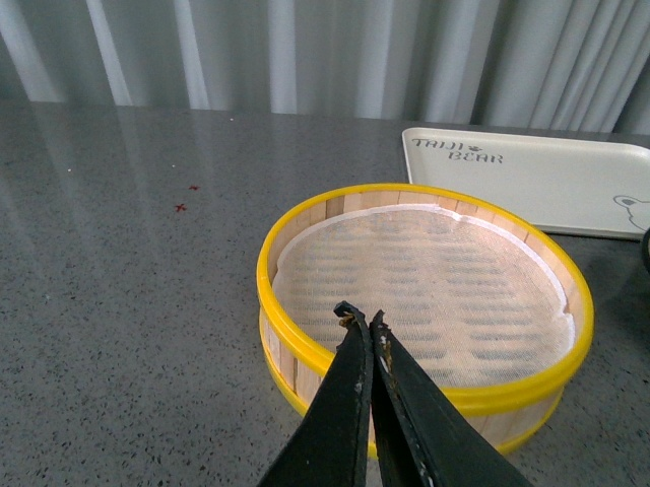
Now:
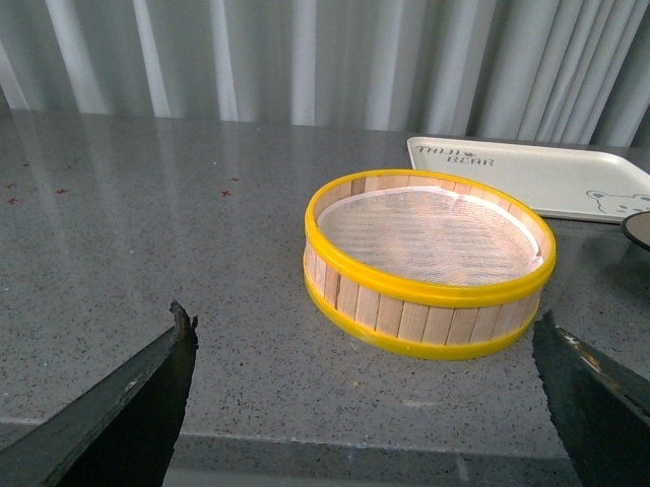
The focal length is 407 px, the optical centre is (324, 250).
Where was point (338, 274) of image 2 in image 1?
[293, 356]
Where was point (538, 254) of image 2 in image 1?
[566, 309]
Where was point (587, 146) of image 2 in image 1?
[611, 134]
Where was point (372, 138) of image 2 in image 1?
[362, 129]
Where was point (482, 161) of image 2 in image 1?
[490, 158]
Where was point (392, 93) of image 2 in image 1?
[385, 76]
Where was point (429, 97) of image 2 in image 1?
[427, 80]
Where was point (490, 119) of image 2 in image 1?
[498, 104]
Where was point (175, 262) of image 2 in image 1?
[100, 311]
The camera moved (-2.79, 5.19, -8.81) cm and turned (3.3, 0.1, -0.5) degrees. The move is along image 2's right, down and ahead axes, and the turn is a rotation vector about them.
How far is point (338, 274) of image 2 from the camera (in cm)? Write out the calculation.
Same point in image 1: (293, 356)
Lens distortion: small
With the camera's turn undone = (293, 356) rotated by (-3.3, -0.1, 0.5) degrees = (291, 381)
Parallax in y = 381 − 274 = 107 px
Pixels from centre = 381 − 250 = 131 px
Depth = (focal length × move down − pixels from centre × move ahead) ÷ parallax = (407 × 5.19 − 131 × (-8.81)) ÷ 107 = (2112.33 − (-1154.11)) ÷ 107 = 3266.44 ÷ 107 = 30.5 cm
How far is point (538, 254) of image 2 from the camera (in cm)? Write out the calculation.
Same point in image 1: (566, 309)
Lens distortion: small
With the camera's turn undone = (566, 309) rotated by (-3.3, -0.1, 0.5) degrees = (567, 335)
Parallax in y = 335 − 254 = 81 px
Pixels from centre = 335 − 250 = 85 px
Depth = (focal length × move down − pixels from centre × move ahead) ÷ parallax = (407 × 5.19 − 85 × (-8.81)) ÷ 81 = (2112.33 − (-748.85)) ÷ 81 = 2861.18 ÷ 81 = 35.3 cm
